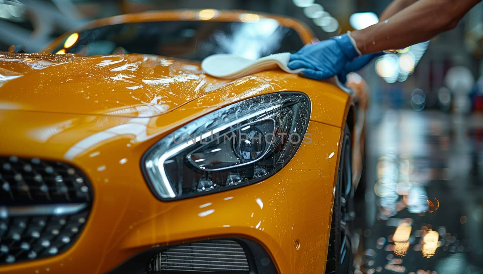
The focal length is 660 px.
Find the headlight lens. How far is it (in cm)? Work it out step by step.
Location: (228, 147)
Edges: (147, 180), (309, 112)
Span in the image = √((309 - 147)² + (180 - 112)²) = 176 px
Physical span ≈ 46.7 cm
Depth = focal length · physical span / span in the image = 660 · 46.7 / 176 = 175.1 cm
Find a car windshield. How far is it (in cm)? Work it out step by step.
Location: (185, 39)
Edges: (52, 51), (299, 37)
Span in the image = √((299 - 52)² + (51 - 37)²) = 247 px
Physical span ≈ 110.7 cm
Depth = focal length · physical span / span in the image = 660 · 110.7 / 247 = 295.8 cm
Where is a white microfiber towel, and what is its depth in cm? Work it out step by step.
Location: (252, 66)
Edges: (201, 62), (350, 90)
Span in the image = √((350 - 201)² + (90 - 62)²) = 152 px
Physical span ≈ 50.5 cm
Depth = focal length · physical span / span in the image = 660 · 50.5 / 152 = 219.3 cm
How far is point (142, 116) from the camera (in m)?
1.716
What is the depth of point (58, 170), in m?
1.633
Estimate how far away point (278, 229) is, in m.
1.693
